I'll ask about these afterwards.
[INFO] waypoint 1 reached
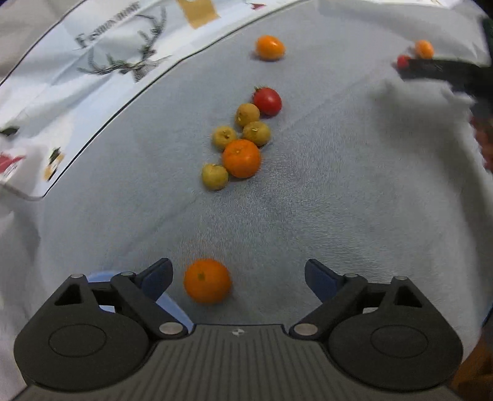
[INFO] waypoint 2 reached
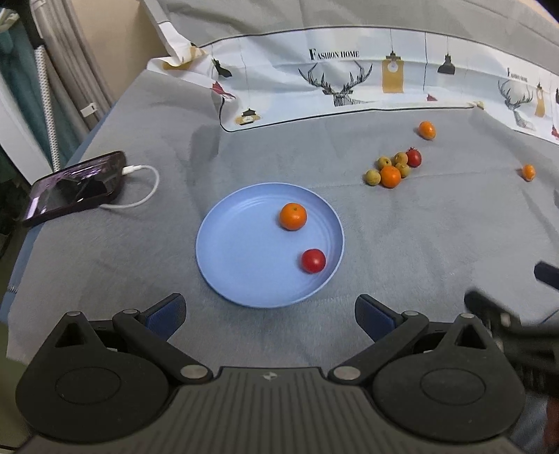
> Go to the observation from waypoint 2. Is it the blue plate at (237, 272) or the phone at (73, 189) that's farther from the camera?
the blue plate
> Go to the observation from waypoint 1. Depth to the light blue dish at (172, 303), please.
0.166 m
